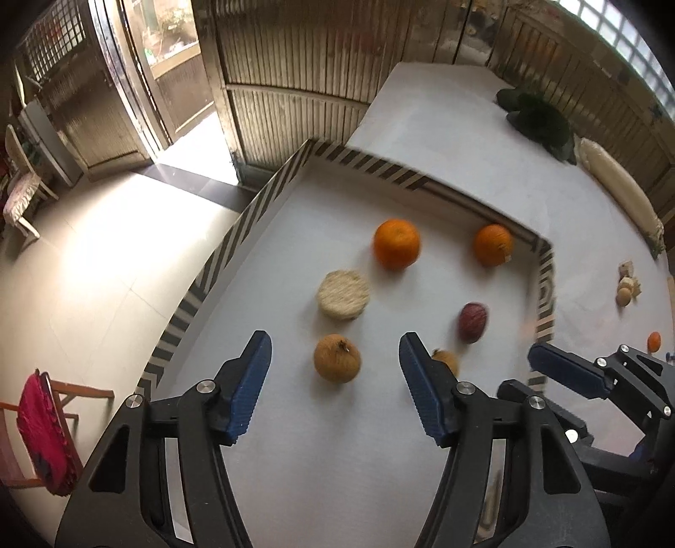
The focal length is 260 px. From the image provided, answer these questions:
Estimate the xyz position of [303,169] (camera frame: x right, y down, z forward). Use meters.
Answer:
(-0.026, -0.089, 0.205)

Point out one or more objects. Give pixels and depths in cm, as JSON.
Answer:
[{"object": "striped tray", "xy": [253, 202], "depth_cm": 16.1}, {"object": "brown fruit", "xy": [336, 358], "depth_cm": 13.5}, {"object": "worktop", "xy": [443, 118], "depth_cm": 28.2}]

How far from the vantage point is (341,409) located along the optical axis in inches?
5.65

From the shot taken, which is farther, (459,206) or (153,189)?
(153,189)

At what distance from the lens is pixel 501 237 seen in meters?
0.164

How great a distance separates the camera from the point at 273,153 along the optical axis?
3.254 ft

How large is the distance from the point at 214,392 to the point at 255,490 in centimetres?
10.8

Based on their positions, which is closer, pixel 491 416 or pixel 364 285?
pixel 491 416

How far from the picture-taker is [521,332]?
0.164 metres

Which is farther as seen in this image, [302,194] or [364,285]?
[302,194]

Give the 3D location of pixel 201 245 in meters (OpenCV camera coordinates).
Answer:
(-0.613, -0.143, 1.090)

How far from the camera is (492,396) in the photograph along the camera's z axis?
0.477ft

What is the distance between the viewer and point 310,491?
0.120 meters

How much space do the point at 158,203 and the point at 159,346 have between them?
4.829 ft

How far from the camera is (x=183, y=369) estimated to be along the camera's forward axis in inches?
5.74

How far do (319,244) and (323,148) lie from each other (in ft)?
0.270

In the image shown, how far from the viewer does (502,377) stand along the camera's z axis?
0.495 feet
